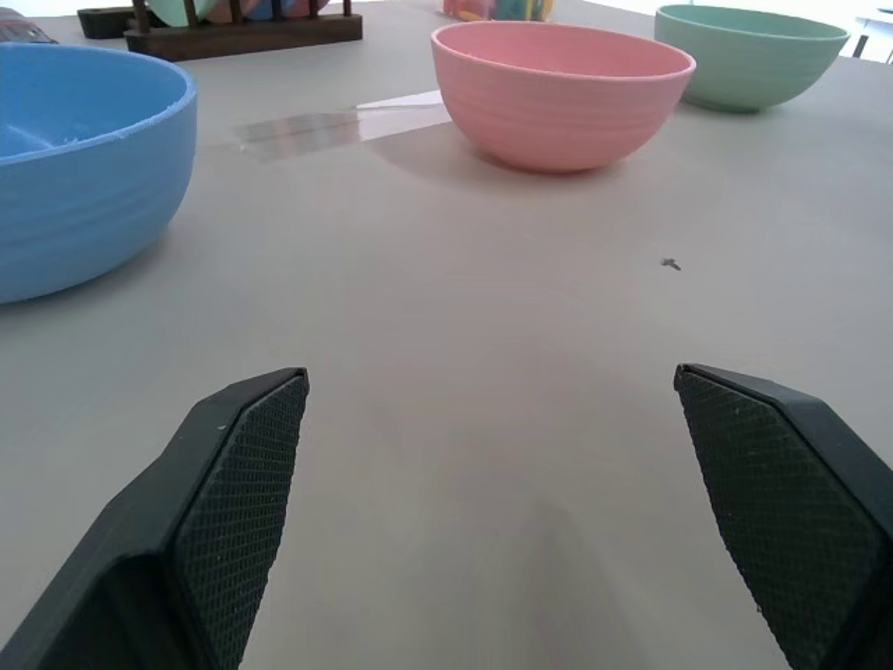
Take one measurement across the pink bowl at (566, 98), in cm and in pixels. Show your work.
Real span ≈ 11.6 cm
Endpoints: (441, 88), (673, 108)
Span in pixels = √((673 − 441)² + (108 − 88)²) = 233 px
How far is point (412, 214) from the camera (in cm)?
26.0
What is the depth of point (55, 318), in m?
0.182
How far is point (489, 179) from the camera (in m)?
0.295
